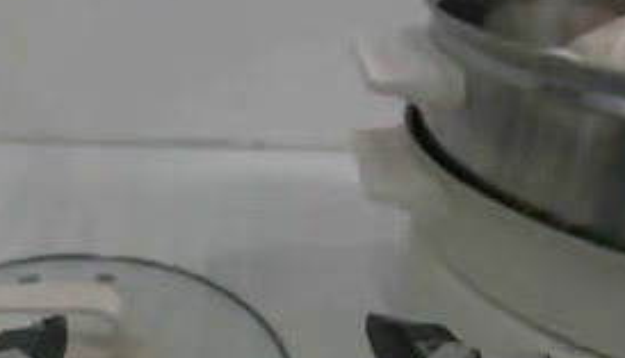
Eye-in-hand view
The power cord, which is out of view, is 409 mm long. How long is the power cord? 409 mm
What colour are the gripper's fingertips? Black or dark grey
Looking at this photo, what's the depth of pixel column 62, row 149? 28.0 inches
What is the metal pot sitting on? The metal pot is sitting on a pale base with a handle on its side.
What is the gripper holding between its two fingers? Nothing
